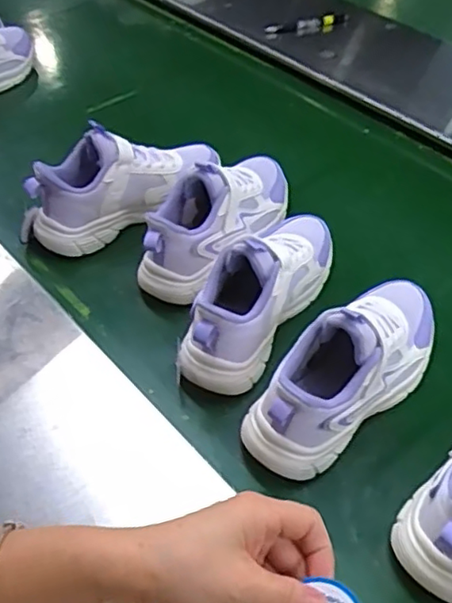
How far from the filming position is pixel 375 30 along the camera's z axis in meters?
1.08

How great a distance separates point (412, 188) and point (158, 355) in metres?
0.44

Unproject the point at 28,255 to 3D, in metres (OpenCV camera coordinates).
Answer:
(-0.238, -0.055, 0.720)

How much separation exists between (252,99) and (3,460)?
0.70 m

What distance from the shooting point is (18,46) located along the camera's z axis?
1.00 meters

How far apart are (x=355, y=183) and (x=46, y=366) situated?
1.638ft

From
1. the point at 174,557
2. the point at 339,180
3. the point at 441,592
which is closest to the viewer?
the point at 174,557

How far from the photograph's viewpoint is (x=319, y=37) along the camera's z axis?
1.08m

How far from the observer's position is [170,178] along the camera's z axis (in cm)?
73.7

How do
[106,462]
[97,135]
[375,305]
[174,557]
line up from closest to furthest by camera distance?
[174,557] → [106,462] → [375,305] → [97,135]

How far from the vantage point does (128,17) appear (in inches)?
49.10

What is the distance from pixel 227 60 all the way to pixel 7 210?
18.73 inches

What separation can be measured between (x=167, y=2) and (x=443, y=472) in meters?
1.04

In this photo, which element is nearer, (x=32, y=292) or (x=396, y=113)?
(x=32, y=292)

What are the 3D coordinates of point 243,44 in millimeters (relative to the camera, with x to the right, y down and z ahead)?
(28, -425, 1032)

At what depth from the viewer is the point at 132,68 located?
1.12 m

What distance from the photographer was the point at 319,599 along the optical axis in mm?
339

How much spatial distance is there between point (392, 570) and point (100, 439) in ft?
0.87

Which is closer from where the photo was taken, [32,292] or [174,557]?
[174,557]

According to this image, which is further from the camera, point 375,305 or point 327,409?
point 375,305

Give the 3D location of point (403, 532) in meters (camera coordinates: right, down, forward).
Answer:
(0.140, 0.184, 0.487)

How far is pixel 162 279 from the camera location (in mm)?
655

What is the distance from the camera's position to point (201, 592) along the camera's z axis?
319 mm
